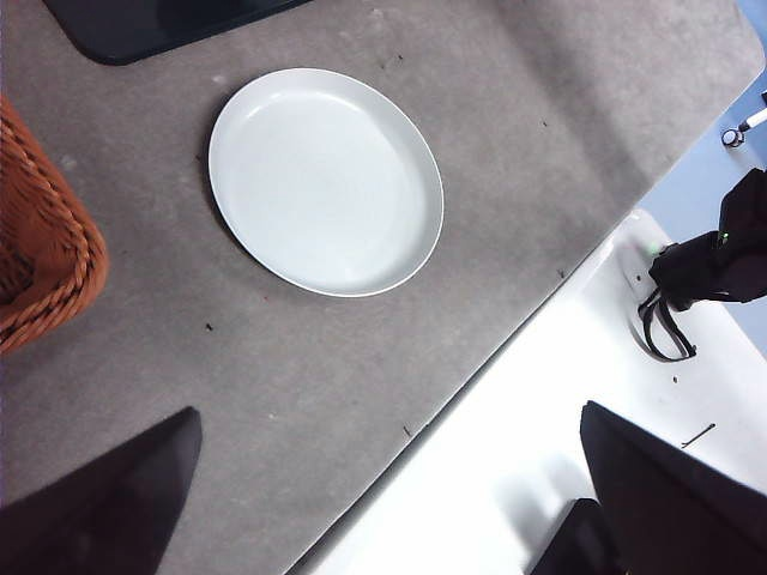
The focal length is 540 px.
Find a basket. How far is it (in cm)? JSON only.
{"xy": [42, 240], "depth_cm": 29.6}
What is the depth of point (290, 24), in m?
0.456
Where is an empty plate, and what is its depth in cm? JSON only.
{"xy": [325, 180], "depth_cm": 42.6}
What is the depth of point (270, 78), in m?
0.415
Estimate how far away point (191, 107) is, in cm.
39.7
